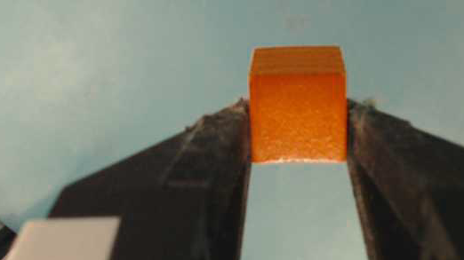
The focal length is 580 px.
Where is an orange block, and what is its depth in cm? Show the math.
Location: (298, 84)
Opposite edges: (250, 105), (346, 103)
Apparent size = √((346 - 250)² + (105 - 103)²) = 96 px
Real size ≈ 2.3 cm
Depth = focal length × real size / apparent size = 580 × 2.3 / 96 = 13.9 cm
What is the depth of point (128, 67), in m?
0.458
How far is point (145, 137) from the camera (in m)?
0.477
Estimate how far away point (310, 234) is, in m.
0.491
